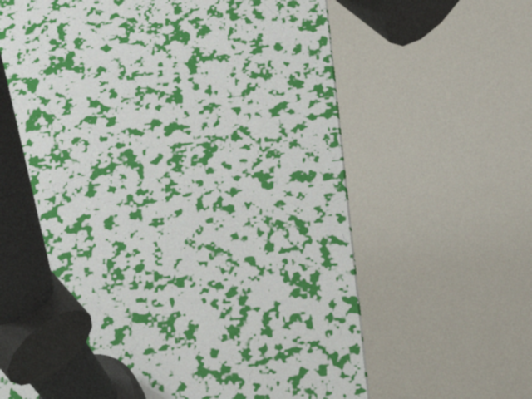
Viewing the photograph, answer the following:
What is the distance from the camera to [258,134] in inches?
36.37

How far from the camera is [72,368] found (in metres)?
0.680

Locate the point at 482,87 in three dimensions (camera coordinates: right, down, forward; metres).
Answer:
(0.408, -0.211, 1.981)

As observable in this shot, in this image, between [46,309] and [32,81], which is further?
[32,81]

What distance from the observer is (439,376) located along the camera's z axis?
1.708m

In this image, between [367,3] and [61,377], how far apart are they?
34.5 centimetres

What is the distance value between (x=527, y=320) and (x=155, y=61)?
990 mm

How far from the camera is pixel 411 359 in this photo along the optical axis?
5.668 ft

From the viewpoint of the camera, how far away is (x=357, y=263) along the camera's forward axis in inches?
71.81

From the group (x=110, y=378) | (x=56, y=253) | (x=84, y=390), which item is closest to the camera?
(x=84, y=390)

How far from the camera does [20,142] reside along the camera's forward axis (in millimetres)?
517

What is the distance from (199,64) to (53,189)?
0.177 m

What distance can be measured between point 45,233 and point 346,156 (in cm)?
109.8

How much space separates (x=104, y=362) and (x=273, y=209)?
195 millimetres

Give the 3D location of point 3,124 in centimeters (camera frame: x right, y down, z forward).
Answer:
(-12.1, -3.5, 48.5)

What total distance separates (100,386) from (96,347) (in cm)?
10.7

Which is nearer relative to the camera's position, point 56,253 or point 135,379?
point 135,379

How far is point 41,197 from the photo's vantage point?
2.998 ft

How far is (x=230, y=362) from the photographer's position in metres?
0.820

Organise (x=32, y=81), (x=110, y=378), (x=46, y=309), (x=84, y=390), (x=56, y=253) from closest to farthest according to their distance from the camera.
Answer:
(x=46, y=309), (x=84, y=390), (x=110, y=378), (x=56, y=253), (x=32, y=81)

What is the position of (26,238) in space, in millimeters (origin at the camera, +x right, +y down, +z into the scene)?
(-126, 20, 553)

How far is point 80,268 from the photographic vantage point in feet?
2.870
